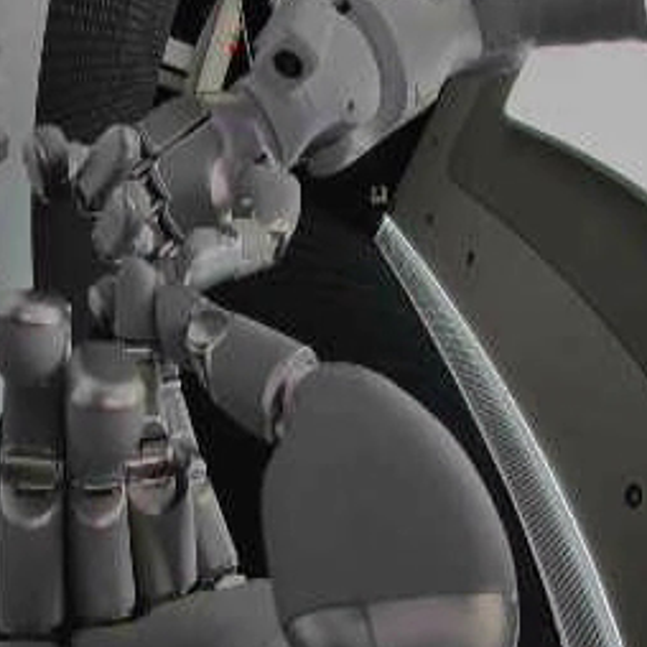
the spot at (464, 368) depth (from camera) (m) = 2.1
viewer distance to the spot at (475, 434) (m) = 1.8
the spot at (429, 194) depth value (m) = 2.8
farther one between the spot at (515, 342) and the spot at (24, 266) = spot at (515, 342)
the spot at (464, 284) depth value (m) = 2.3
